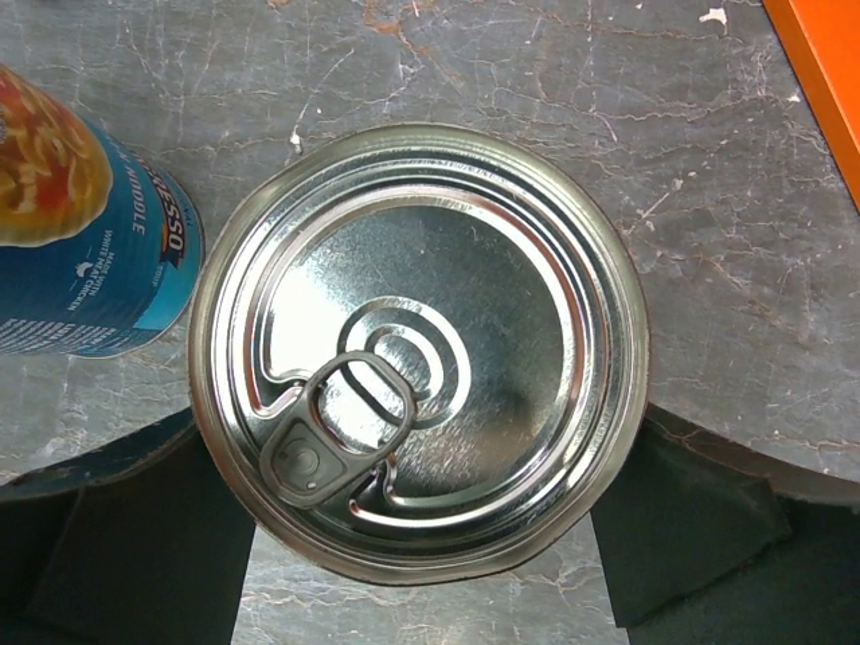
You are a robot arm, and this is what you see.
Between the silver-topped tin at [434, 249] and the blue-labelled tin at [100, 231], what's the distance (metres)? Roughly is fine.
0.11
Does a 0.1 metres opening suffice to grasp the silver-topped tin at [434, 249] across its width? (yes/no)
yes
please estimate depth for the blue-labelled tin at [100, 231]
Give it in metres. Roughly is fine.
0.15
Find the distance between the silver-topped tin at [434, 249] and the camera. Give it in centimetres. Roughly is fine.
10
